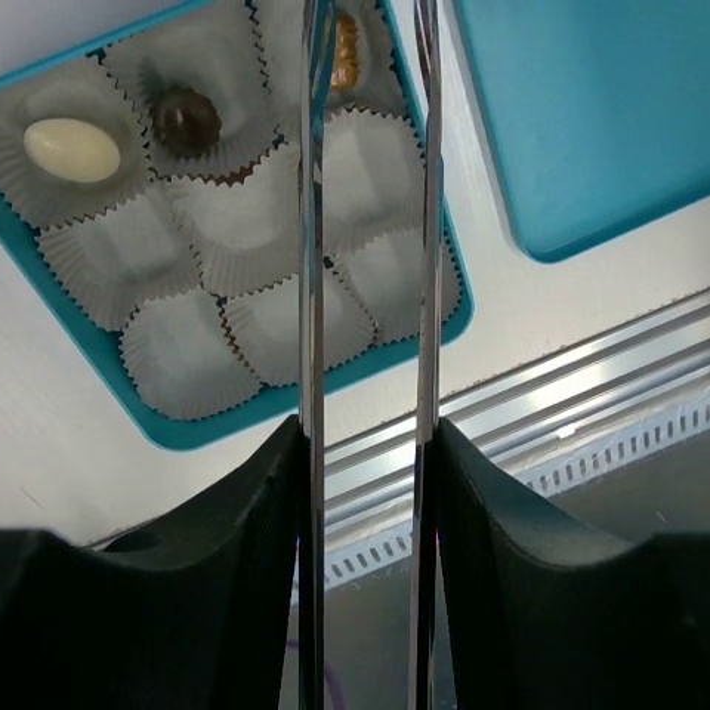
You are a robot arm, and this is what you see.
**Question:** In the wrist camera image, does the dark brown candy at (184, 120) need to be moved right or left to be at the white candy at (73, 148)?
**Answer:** Left

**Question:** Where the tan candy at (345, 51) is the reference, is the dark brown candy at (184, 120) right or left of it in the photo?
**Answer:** Left

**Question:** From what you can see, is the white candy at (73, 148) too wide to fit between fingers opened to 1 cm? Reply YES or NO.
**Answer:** YES

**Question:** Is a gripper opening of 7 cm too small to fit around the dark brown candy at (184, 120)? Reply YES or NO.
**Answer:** NO

